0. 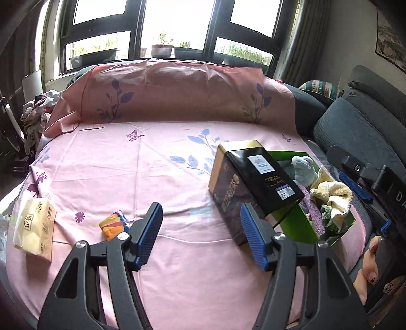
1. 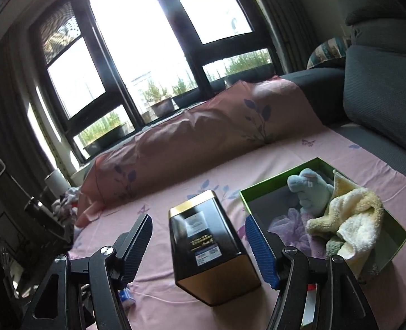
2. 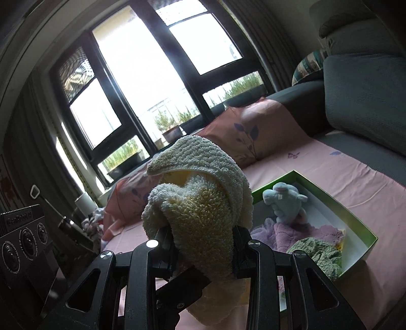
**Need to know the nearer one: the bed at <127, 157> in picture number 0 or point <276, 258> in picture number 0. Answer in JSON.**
{"estimate": "point <276, 258> in picture number 0"}

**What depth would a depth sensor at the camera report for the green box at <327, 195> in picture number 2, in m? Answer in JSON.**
{"estimate_m": 0.223}

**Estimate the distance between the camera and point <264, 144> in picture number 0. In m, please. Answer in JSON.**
{"estimate_m": 0.528}

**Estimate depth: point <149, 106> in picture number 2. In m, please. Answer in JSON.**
{"estimate_m": 1.276}

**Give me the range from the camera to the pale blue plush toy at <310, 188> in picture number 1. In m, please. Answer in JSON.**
{"estimate_m": 0.257}

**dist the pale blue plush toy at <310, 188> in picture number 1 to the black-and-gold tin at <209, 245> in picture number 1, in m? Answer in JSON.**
{"estimate_m": 0.198}

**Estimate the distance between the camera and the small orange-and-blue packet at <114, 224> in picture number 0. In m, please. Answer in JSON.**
{"estimate_m": 0.217}

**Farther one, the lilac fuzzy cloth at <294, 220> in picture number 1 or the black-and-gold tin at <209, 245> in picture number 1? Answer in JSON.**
{"estimate": "lilac fuzzy cloth"}

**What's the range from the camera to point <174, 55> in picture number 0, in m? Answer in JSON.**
{"estimate_m": 1.054}

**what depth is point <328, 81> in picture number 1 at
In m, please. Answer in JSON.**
{"estimate_m": 0.560}

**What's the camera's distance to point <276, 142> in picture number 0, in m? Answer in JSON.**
{"estimate_m": 0.564}

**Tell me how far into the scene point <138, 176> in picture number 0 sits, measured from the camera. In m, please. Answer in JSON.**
{"estimate_m": 0.338}

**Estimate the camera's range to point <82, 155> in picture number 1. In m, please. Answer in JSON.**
{"estimate_m": 1.316}

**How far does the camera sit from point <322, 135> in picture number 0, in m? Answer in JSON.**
{"estimate_m": 0.675}

